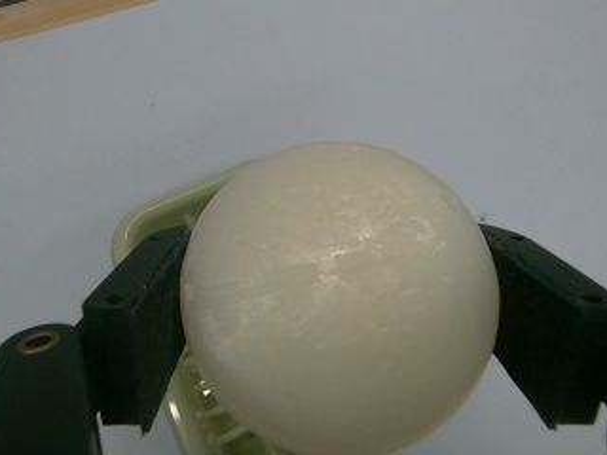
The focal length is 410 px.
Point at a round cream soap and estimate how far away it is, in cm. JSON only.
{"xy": [340, 281], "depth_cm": 7.1}
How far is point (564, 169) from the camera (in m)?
0.220
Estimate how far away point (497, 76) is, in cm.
25.2
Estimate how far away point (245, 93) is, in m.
0.242
